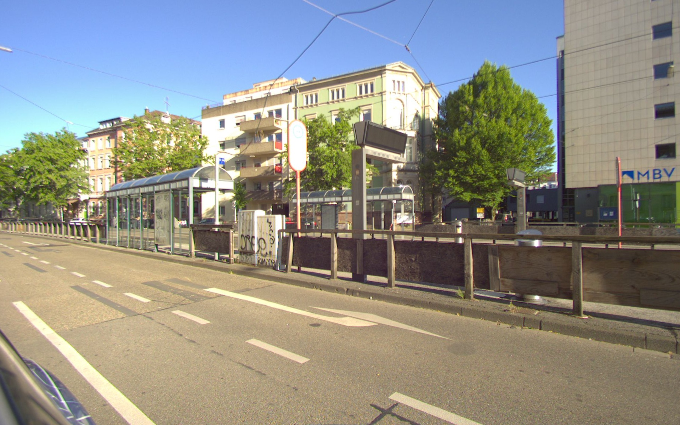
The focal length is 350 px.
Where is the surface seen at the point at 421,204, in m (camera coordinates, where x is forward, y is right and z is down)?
(40.27, 9.96, -0.73)

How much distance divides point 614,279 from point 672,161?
114ft

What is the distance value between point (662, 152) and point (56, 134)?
260 feet

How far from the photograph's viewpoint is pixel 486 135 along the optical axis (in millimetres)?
28439

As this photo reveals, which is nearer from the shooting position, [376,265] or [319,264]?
[376,265]

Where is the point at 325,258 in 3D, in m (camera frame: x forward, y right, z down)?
(7.60, -0.19, 0.98)

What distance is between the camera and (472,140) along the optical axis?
30.4 m

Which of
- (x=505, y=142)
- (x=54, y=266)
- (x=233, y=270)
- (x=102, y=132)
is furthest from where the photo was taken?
(x=102, y=132)

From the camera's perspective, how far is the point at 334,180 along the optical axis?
3414cm

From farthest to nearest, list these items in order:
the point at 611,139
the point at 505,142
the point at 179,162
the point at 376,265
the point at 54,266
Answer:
the point at 179,162
the point at 611,139
the point at 505,142
the point at 54,266
the point at 376,265

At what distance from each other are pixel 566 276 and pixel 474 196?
2729cm

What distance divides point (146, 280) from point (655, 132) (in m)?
38.7

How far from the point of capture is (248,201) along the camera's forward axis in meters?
39.6

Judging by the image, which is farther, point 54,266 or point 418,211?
point 418,211

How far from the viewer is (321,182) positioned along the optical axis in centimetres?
3285

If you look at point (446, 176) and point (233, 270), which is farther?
point (446, 176)

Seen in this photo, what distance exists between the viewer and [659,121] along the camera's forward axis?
29.4 meters

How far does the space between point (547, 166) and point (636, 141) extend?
279 inches

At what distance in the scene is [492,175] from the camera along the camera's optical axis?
1136 inches

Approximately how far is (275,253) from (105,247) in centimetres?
1197

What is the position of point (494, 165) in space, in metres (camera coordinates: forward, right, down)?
(28.79, 13.03, -3.62)

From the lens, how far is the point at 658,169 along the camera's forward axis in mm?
26415

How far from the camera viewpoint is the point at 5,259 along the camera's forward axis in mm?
13281
